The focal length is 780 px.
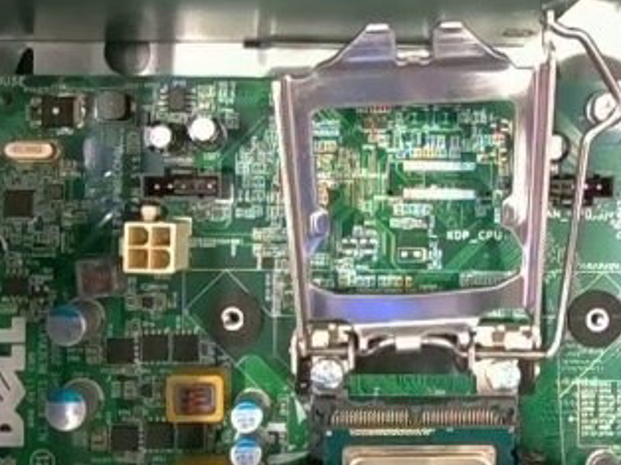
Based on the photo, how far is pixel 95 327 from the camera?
16.5 cm

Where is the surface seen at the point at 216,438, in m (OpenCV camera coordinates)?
(-0.019, 0.042, 0.164)

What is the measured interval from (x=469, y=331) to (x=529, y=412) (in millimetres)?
23

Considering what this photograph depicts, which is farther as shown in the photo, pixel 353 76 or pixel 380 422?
pixel 380 422

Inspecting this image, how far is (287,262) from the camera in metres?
0.164

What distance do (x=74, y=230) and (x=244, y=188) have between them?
3.6cm

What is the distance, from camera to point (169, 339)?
166 millimetres

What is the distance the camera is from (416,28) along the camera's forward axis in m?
0.149

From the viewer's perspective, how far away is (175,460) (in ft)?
0.546

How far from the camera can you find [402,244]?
0.162 metres

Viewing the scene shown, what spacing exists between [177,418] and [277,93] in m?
0.070

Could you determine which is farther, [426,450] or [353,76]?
[426,450]

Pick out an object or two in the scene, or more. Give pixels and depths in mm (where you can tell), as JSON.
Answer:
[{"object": "green motherboard", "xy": [8, 289], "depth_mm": 167}, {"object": "wire lever", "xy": [576, 212]}]

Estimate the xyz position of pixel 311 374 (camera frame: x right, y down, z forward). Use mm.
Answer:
(0, 29, 162)

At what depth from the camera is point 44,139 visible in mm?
165

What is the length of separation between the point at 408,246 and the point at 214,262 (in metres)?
0.040

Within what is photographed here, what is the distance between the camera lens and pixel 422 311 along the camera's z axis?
0.155 m

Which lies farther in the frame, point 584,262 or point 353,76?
point 584,262
